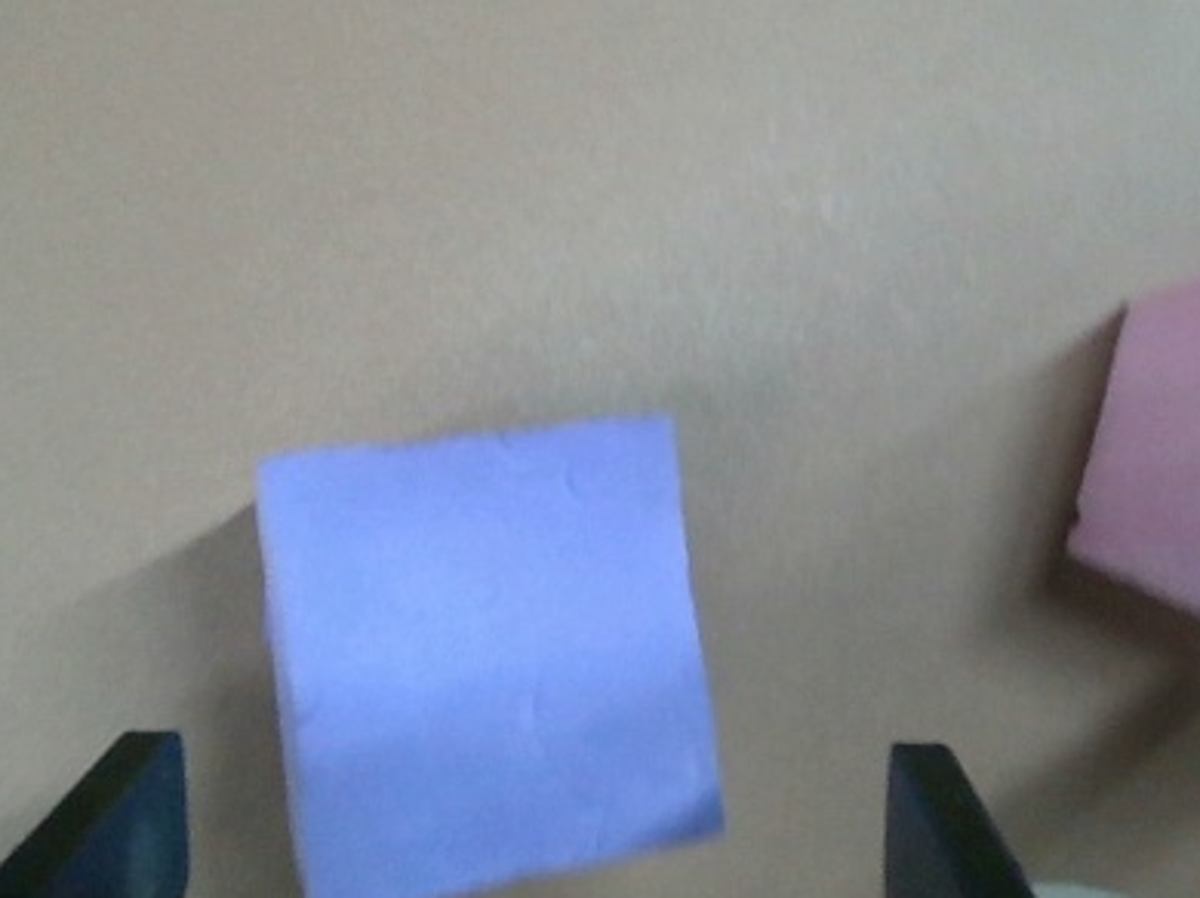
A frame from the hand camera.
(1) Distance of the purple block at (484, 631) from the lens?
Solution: About 16.4 centimetres
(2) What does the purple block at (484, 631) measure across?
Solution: About 5.8 centimetres
